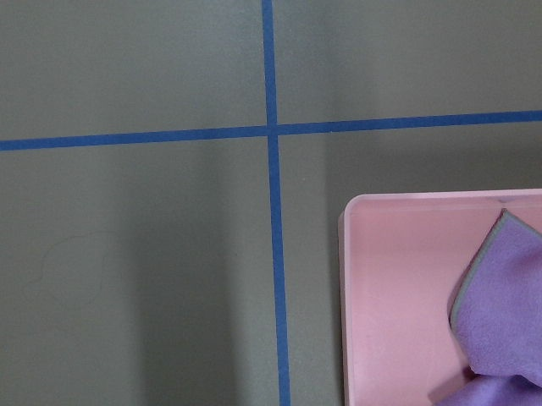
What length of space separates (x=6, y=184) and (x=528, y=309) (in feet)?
1.60

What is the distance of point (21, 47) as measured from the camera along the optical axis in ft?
1.27

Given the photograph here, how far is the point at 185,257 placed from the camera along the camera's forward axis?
374 millimetres

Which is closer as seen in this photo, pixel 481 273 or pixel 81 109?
pixel 481 273

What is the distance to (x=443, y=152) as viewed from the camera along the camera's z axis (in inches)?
14.54

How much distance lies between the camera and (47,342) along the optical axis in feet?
1.23

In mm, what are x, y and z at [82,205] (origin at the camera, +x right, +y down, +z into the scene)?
(-184, 3, 380)

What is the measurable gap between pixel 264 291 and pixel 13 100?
0.31 meters

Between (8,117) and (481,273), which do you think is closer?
(481,273)

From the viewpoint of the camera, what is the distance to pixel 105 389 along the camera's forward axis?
372mm

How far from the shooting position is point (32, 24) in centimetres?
38.8

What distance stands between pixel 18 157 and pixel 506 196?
42.9 centimetres

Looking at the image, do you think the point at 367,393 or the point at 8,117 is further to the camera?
the point at 8,117

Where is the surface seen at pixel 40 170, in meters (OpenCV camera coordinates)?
(-0.227, -0.031, 0.382)

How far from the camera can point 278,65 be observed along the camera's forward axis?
0.38m

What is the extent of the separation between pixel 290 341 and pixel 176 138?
8.76 inches

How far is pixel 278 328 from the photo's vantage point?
36.9 cm

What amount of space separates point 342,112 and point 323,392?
0.27m

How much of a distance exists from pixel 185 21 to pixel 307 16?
0.393 ft

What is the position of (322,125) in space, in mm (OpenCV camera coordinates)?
(48, -73, 374)

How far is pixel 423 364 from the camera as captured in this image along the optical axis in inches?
14.13
